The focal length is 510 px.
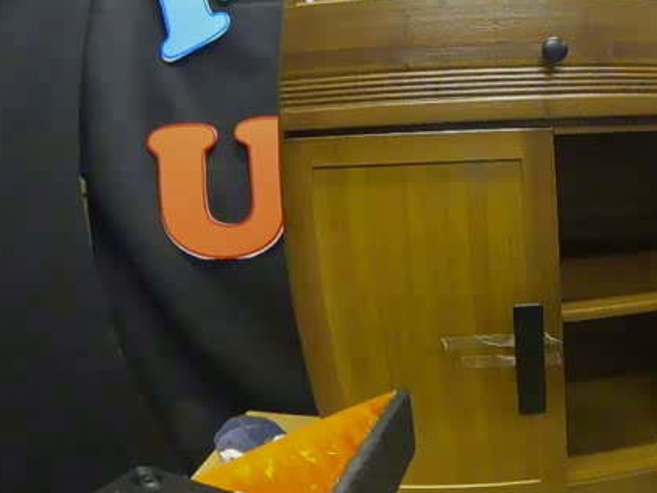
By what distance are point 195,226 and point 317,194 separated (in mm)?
564

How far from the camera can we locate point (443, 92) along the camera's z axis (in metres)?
0.430

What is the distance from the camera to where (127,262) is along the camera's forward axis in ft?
3.259

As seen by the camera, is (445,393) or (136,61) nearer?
(445,393)

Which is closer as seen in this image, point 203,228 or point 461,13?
point 461,13

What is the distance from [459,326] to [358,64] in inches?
11.89

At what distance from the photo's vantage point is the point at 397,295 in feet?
1.575

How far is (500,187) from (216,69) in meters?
0.717

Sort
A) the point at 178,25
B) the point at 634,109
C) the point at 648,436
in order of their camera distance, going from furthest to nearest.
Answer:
the point at 178,25 > the point at 648,436 > the point at 634,109

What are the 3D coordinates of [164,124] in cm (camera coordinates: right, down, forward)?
(-34.9, -25.1, 95.5)

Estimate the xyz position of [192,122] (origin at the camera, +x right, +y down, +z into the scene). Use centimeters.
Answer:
(-28.6, -25.6, 95.3)

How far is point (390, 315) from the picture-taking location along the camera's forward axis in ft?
1.595

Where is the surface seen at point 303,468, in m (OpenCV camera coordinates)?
(-0.012, 0.062, 0.116)

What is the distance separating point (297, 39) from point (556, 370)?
1.500ft

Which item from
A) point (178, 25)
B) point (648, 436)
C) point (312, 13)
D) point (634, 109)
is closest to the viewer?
point (634, 109)

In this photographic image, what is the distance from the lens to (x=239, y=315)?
3.261 feet

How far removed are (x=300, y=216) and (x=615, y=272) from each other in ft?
1.288

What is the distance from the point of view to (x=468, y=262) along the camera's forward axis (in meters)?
0.458

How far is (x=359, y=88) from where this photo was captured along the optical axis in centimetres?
44.9

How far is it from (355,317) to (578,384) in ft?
1.678

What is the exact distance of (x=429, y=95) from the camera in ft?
1.424

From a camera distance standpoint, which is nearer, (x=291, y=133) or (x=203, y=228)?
(x=291, y=133)

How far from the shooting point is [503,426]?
49.3 cm
